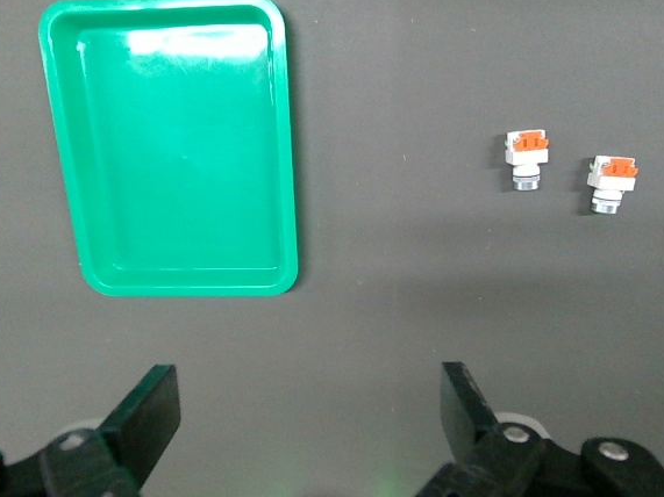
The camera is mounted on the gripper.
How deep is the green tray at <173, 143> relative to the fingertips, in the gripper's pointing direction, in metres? 0.370 metres
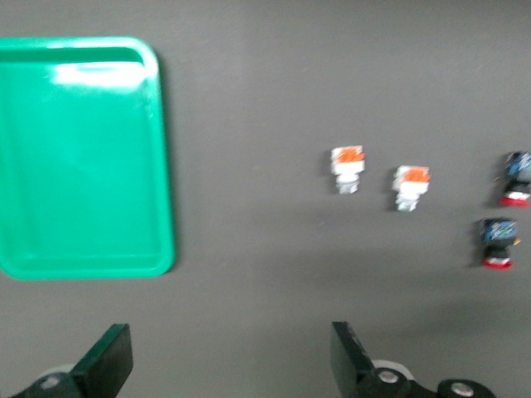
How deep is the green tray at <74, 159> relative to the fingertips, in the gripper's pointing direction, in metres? 0.343 metres
